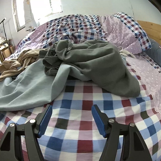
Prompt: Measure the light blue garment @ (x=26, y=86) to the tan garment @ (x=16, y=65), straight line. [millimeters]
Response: Looks like 206 mm.

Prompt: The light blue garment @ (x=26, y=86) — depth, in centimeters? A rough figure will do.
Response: About 23 cm from the camera.

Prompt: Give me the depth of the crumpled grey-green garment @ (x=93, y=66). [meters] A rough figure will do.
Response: 0.18 m or so.

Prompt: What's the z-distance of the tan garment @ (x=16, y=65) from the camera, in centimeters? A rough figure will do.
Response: That's 31 cm.

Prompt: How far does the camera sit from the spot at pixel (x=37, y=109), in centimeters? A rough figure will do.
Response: Close to 16 cm.

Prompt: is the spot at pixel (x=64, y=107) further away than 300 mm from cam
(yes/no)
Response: no

